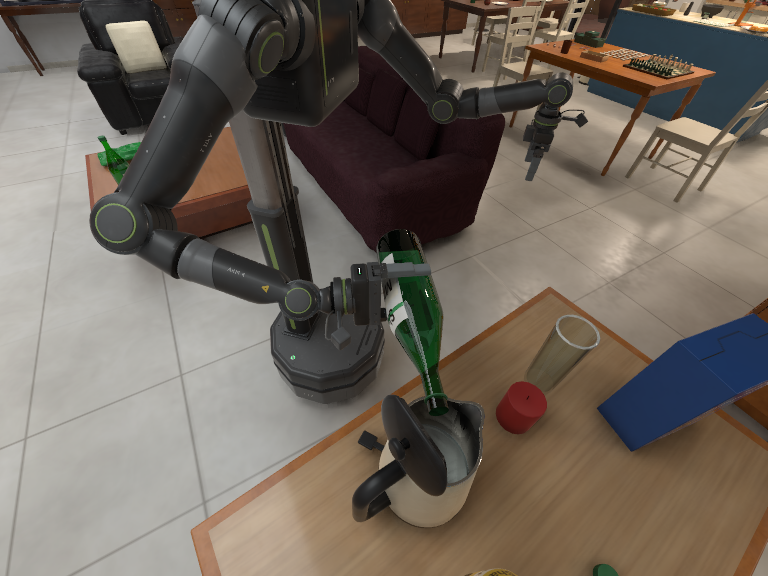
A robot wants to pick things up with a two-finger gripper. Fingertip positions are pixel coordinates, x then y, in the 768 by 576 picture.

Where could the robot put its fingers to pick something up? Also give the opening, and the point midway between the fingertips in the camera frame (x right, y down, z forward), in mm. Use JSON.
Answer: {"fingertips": [[501, 388], [544, 422]], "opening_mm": 90, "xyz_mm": [260, 220, 629]}

